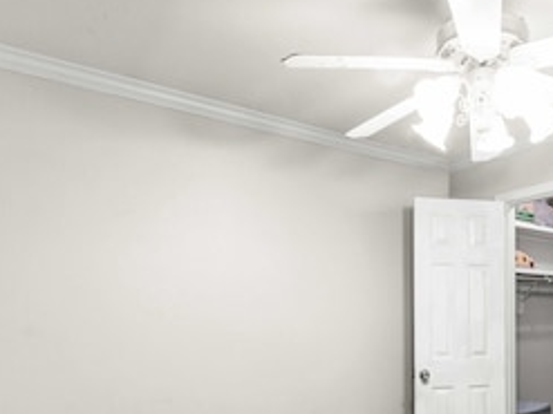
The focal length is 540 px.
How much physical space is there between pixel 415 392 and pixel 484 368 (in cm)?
48

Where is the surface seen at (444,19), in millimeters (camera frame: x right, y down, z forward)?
(649, -709, 2100)

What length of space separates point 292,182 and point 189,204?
0.60m

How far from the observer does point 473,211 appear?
334 cm

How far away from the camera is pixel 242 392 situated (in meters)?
2.97

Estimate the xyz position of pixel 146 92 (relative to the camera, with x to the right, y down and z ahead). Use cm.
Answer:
(-56, -52, 306)

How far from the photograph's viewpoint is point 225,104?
3.19 meters

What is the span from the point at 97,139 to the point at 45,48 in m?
0.40

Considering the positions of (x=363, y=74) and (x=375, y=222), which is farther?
(x=375, y=222)

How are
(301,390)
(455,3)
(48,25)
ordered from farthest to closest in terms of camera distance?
(301,390), (48,25), (455,3)

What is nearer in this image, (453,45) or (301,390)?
(453,45)

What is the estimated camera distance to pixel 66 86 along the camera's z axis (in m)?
2.96

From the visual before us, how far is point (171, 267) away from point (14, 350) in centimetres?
72

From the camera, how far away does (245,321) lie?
3.06 m

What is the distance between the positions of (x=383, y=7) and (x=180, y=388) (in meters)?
2.01

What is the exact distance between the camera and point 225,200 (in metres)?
3.14

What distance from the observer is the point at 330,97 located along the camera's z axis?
2950 millimetres

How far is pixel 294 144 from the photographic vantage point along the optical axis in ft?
11.0

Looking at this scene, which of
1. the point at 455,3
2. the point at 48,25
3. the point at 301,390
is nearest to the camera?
the point at 455,3

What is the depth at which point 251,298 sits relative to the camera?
122 inches

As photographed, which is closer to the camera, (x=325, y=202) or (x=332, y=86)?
(x=332, y=86)

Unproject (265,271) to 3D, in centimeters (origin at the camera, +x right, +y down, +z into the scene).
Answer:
(-3, 37, 315)

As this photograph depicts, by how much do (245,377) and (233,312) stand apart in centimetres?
36
